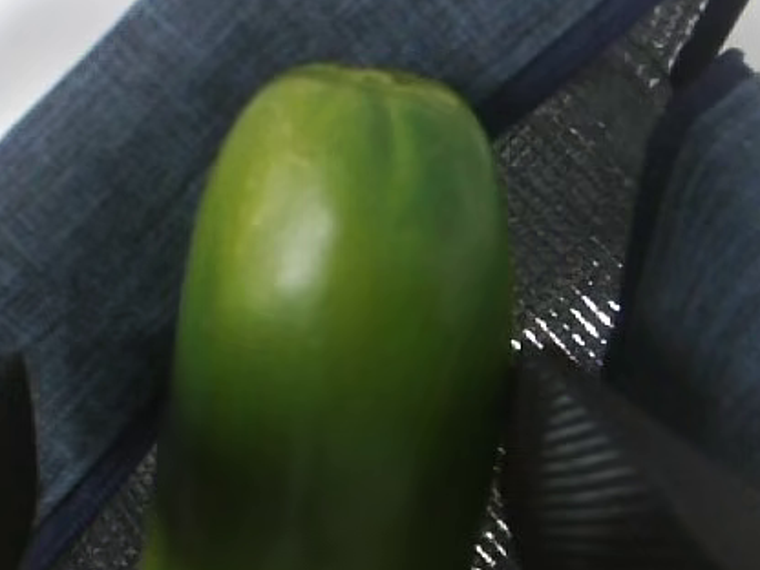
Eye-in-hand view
Query: lateral offset of the cucumber at (329, 362) from the gripper fingers?
Result: 0.7 cm right.
Query: In the wrist camera, up or down from the end effector centerline, how far is the cucumber at (329, 362)?
Result: 1.3 cm up.
Query: Estimate how far from the lens the cucumber at (329, 362) is.
A) 20.1 cm
B) 10.8 cm
C) 5.8 cm
Result: B
